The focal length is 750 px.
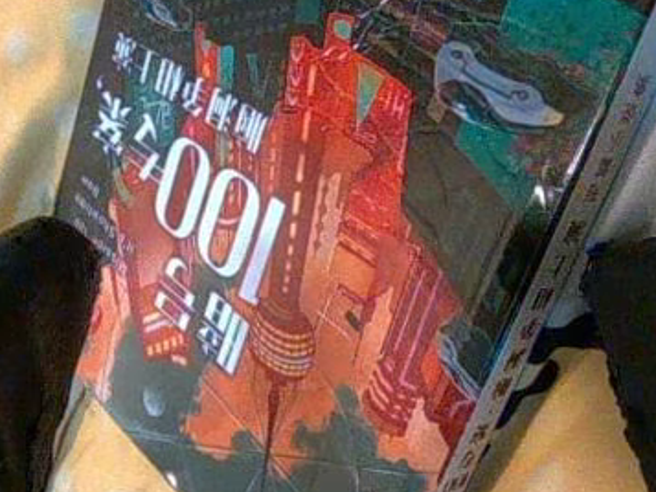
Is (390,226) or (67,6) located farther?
(67,6)

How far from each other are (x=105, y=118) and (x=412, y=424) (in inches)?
4.32

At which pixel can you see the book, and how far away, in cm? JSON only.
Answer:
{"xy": [362, 190], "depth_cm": 12.3}

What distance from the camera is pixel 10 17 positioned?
0.650 ft

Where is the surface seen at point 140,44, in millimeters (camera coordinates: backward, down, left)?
(-169, -47, 44)

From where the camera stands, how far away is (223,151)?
15.0cm

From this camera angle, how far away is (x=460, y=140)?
10.8cm

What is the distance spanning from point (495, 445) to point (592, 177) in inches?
1.89

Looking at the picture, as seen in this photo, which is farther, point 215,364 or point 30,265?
point 215,364

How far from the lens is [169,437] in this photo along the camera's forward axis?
0.565 feet

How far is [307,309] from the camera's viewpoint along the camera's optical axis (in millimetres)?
136

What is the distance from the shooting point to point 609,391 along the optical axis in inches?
4.53

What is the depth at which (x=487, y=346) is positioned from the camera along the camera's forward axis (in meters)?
0.108

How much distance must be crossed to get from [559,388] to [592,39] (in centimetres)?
5.5

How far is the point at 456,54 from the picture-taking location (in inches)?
4.21

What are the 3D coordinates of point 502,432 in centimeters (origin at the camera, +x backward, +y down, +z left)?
(-12.2, 3.0, -2.8)

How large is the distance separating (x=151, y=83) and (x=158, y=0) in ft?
0.061

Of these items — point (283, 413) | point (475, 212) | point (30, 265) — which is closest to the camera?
point (30, 265)
